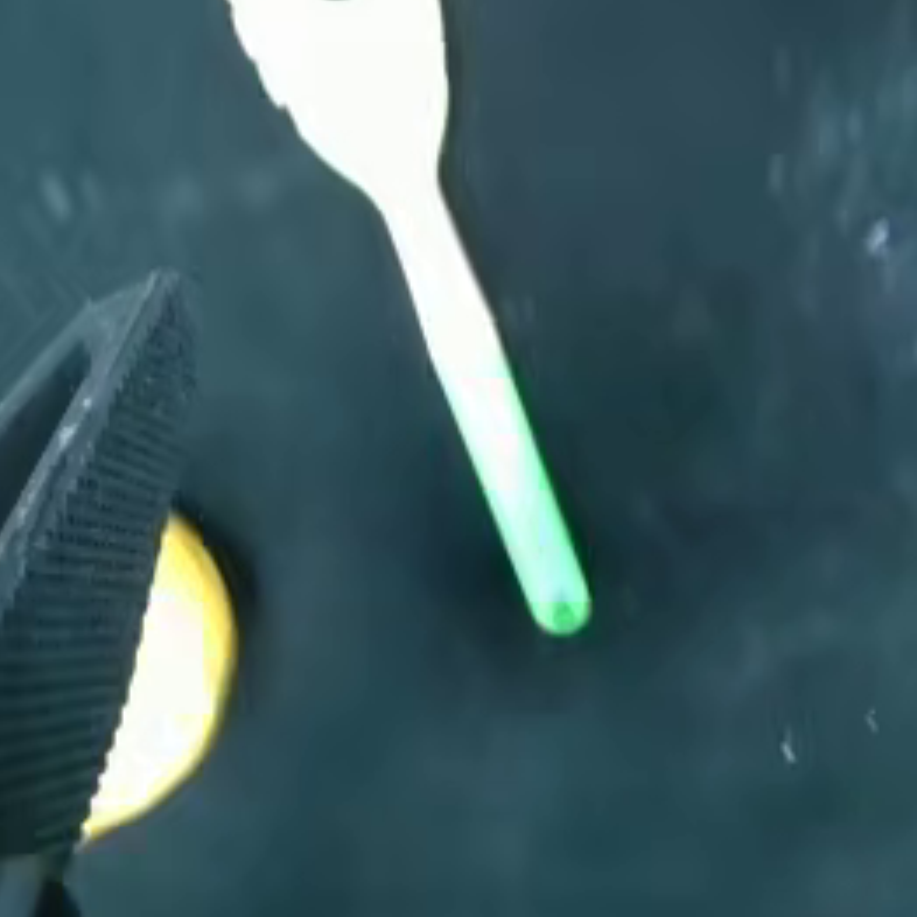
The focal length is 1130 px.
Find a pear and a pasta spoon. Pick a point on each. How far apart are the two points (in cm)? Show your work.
Pear: pixel (162, 691), depth ≈ 22.3 cm
Pasta spoon: pixel (411, 271), depth ≈ 23.7 cm
Gap in the image plane ≈ 9.7 cm
Depth gap = 23.7 - 22.3 = 1.4 cm
Total distance = √(gap in the image plane² + depth gap²) = √(9.7² + 1.4²) = 9.8 cm
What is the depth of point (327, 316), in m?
0.242
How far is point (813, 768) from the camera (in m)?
0.303
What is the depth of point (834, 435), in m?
0.267
